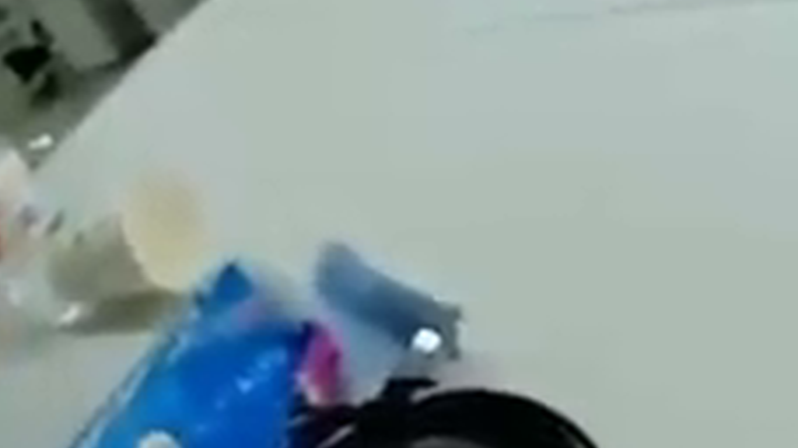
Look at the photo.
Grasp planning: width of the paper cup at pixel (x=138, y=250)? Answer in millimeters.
53 mm.

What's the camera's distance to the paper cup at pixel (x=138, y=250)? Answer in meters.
0.404 m.

